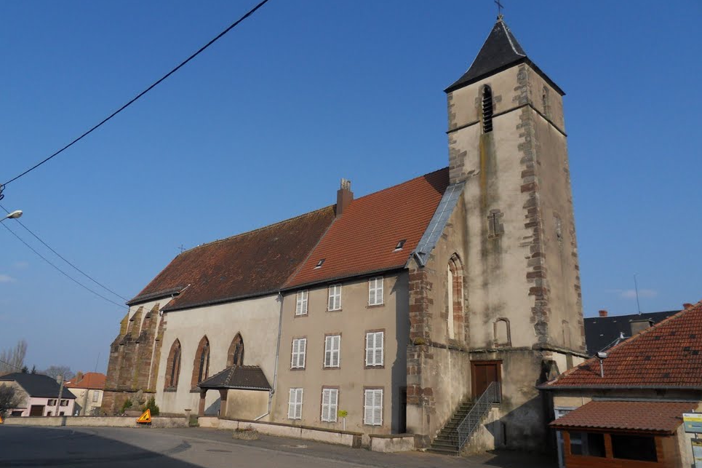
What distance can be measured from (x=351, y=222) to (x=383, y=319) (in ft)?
27.6

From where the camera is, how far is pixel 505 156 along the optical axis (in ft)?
77.8

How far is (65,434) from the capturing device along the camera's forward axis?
23.1 metres

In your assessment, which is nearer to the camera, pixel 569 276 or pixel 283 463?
pixel 283 463

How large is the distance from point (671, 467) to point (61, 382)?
36658 millimetres

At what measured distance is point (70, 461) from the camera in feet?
44.7

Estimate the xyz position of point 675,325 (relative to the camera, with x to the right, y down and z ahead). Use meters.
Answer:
(9.42, 2.66, 16.39)

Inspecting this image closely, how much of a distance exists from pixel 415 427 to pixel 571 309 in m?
8.25

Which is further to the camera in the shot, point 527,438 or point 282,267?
point 282,267

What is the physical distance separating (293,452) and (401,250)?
9.47 m

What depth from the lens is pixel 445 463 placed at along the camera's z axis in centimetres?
1656

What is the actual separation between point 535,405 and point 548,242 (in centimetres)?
630

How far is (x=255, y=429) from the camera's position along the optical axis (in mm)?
24325

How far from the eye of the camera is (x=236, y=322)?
1197 inches

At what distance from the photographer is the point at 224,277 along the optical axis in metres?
34.5

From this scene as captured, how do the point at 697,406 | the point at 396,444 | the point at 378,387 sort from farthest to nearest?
the point at 378,387, the point at 396,444, the point at 697,406

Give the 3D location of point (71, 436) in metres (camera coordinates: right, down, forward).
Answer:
(-10.91, 7.90, 21.93)

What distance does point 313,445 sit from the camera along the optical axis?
20525 mm

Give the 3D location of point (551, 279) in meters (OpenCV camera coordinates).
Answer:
(7.64, 1.72, 21.52)

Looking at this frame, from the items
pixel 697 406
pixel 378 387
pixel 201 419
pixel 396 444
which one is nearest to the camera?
pixel 697 406

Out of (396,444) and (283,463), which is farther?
(396,444)

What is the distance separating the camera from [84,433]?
77.6 ft

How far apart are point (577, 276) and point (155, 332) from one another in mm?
26051
